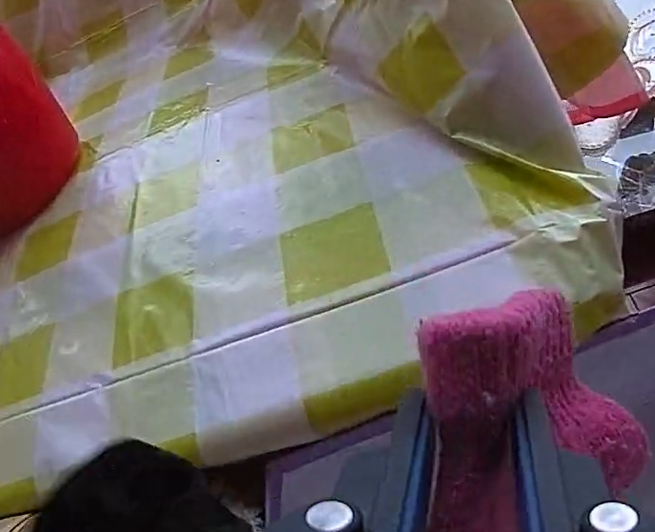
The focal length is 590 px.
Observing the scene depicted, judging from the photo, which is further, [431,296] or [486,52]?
[486,52]

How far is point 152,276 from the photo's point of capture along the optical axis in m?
0.356

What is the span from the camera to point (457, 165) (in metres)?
0.324

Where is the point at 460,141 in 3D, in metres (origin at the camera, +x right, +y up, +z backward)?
(0.075, 0.072, -0.325)

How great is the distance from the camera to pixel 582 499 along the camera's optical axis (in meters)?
0.078

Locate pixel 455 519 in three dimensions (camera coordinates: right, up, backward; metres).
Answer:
(0.023, -0.051, -0.107)

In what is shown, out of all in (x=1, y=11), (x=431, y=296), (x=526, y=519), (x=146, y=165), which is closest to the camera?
(x=526, y=519)

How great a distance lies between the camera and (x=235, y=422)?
26.8 centimetres

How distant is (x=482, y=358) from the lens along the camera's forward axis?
105 millimetres

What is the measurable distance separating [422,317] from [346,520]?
0.197 m

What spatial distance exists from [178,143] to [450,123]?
226mm

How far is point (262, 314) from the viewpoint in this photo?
30.5 cm

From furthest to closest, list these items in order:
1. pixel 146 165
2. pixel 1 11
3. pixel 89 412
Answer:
1. pixel 1 11
2. pixel 146 165
3. pixel 89 412

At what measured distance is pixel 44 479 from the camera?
28.5 centimetres

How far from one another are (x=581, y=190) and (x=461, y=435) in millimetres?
209

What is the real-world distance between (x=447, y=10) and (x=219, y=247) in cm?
19.4

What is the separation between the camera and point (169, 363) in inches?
12.05

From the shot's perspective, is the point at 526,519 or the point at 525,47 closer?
the point at 526,519

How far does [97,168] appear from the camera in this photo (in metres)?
0.477

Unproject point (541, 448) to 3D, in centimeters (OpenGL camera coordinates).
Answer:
(3.4, -3.1, -9.0)

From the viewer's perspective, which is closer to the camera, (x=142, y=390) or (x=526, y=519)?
(x=526, y=519)

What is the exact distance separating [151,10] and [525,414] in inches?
26.03

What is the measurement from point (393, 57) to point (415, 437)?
1.019ft
